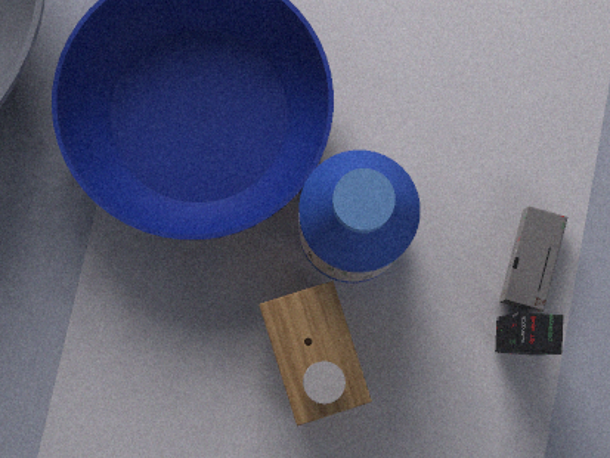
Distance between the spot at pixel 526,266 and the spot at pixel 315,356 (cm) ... 14.0
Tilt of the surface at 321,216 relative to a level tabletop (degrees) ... 54
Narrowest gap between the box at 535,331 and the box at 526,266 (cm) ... 0.4
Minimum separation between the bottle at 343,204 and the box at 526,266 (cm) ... 6.3
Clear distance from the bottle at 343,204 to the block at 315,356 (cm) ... 0.6
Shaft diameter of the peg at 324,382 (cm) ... 2.1
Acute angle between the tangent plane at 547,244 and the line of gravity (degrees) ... 90
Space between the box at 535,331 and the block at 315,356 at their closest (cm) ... 8.0
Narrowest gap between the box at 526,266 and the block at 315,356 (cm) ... 9.2
